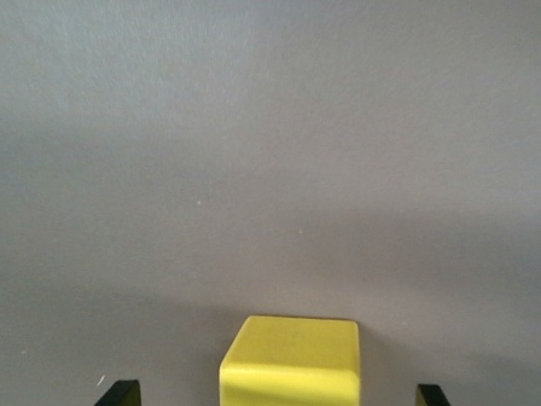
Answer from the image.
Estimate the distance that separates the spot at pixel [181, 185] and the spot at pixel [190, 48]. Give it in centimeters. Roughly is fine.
Somewhere around 6 centimeters.
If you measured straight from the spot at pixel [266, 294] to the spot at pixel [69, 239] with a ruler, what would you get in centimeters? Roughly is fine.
Straight line: 9 centimeters.
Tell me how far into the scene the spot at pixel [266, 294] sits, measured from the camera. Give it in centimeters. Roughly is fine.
I'd estimate 21 centimeters.
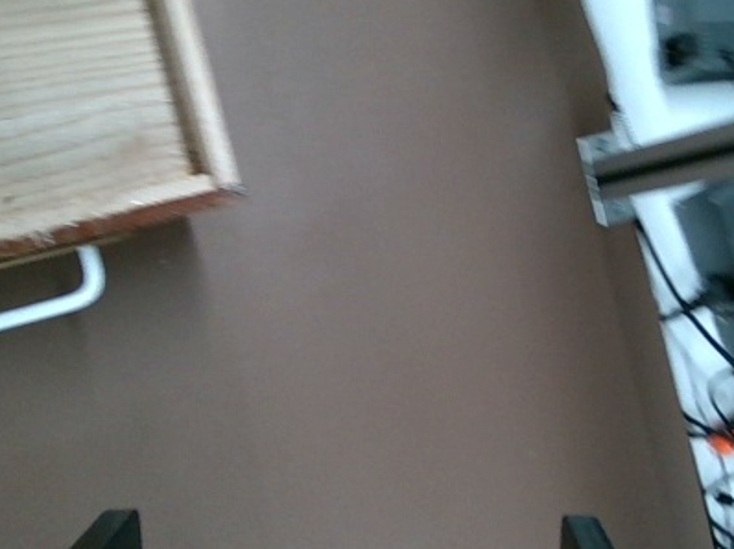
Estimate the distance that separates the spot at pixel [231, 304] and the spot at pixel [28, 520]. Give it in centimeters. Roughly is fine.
Somewhere around 20 centimeters.
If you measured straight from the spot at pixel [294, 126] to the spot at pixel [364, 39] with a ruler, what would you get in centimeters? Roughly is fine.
Straight line: 10 centimeters.
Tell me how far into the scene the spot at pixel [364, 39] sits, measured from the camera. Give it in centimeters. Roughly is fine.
I'd estimate 59 centimeters.
